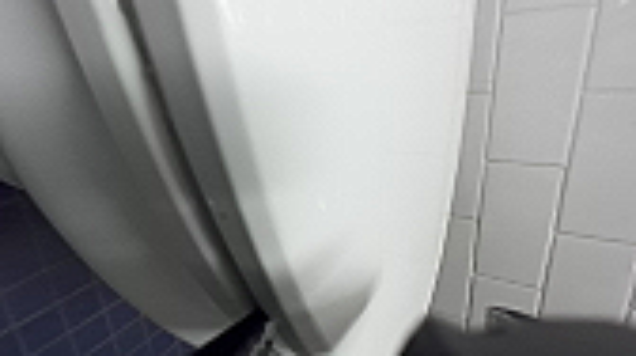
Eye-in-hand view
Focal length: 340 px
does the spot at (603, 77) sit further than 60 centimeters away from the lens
Nope.
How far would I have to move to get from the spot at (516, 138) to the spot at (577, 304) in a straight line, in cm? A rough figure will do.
22 centimeters.
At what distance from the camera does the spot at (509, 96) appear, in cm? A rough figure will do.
39 centimeters.
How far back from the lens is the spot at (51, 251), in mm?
442 millimeters.
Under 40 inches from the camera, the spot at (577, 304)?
Yep.
